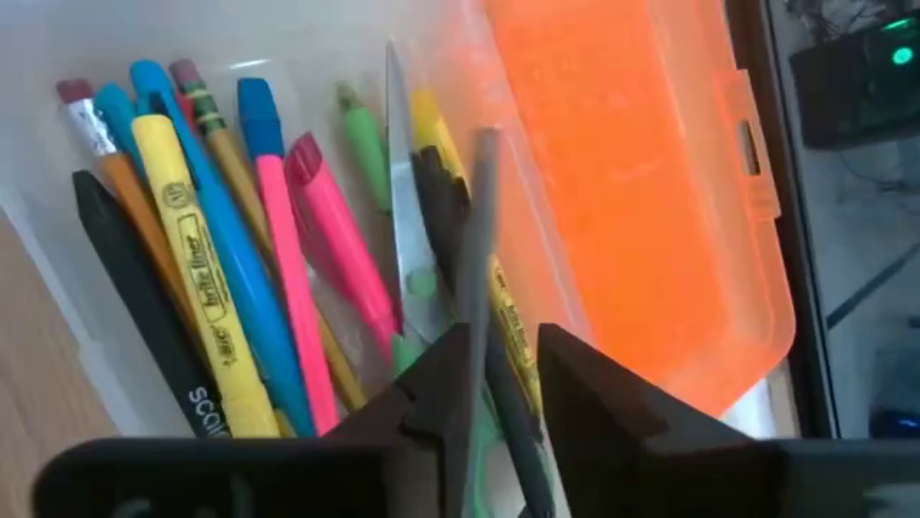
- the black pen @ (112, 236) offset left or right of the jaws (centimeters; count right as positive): -9.8
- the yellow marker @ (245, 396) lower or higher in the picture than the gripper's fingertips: lower
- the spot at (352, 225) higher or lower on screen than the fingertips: higher
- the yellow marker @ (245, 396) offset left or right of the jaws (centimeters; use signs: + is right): -6.7
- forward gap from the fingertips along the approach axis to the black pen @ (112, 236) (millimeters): 15
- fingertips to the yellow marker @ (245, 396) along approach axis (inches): 0.2
